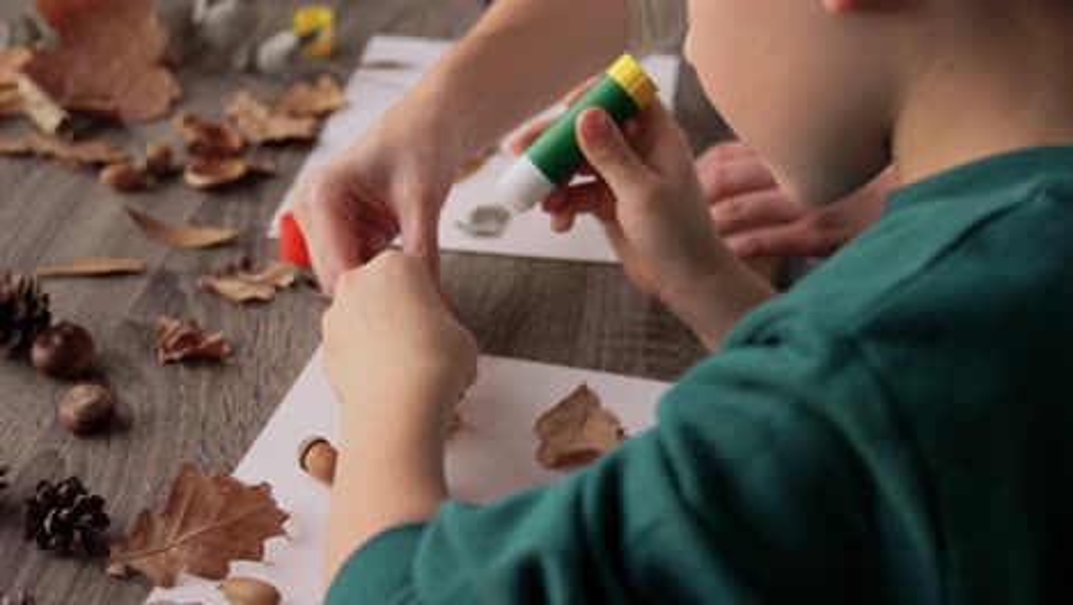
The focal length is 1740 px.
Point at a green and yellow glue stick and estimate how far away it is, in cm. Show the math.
Position in the image: (562, 136)
Edges: (505, 205), (643, 69)
Span in the image = sqrt((643 - 505)^2 + (205 - 69)^2) = 194 px
Real span: about 9.9 cm
Distance = focal length * real span / span in the image = 1740 * 9.9 / 194 = 88.8 cm
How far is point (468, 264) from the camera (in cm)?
97.8
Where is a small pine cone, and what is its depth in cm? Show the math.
Position in the image: (67, 521)
Edges: (28, 498), (106, 544)
Span in the image = sqrt((106 - 28)^2 + (544 - 498)^2) = 91 px
Real span: about 4.1 cm
Distance = focal length * real span / span in the image = 1740 * 4.1 / 91 = 78.4 cm
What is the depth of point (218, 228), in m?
0.992
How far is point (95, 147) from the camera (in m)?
1.051
